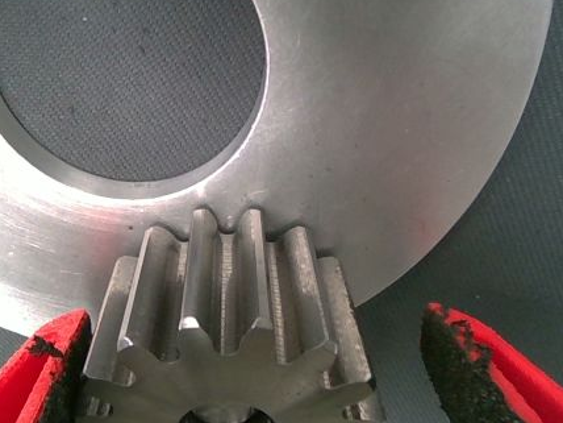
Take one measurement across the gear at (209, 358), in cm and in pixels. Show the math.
Actual size ≈ 4.3 cm
Edges: (87, 358), (366, 358)
Apparent size = 366 - 87 = 279 px
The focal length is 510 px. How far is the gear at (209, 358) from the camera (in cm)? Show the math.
Depth = focal length * actual size / apparent size = 510 * 4.3 / 279 = 7.9 cm
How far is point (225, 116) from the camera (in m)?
0.094
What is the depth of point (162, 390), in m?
0.077
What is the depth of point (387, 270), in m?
0.103
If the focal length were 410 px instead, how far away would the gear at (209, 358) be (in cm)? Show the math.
Depth = focal length * actual size / apparent size = 410 * 4.3 / 279 = 6.3 cm
